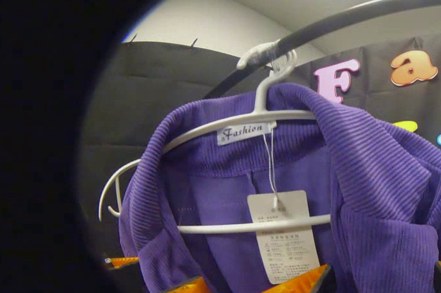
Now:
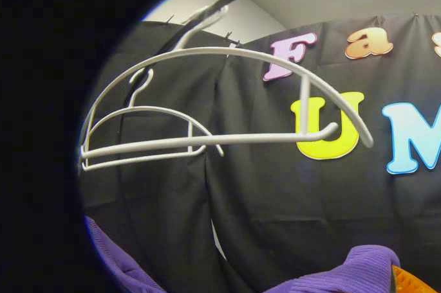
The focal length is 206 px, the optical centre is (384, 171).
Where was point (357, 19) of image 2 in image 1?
[396, 42]
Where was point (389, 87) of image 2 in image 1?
[440, 114]
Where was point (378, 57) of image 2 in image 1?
[425, 82]
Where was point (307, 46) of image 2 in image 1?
[352, 74]
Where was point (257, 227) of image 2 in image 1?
hidden
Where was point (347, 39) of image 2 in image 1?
[390, 65]
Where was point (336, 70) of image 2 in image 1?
[385, 98]
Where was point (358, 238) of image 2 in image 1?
hidden
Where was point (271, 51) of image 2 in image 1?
[315, 80]
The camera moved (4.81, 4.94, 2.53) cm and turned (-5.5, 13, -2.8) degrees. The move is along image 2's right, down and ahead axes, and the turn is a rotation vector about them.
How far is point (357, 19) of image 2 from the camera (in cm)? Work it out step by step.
In image 1: (396, 42)
Lens distortion: too large to triangulate
Depth by eye ≈ 80.8 cm
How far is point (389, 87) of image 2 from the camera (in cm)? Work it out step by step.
In image 1: (440, 114)
Lens distortion: too large to triangulate
Depth by eye ≈ 75.6 cm
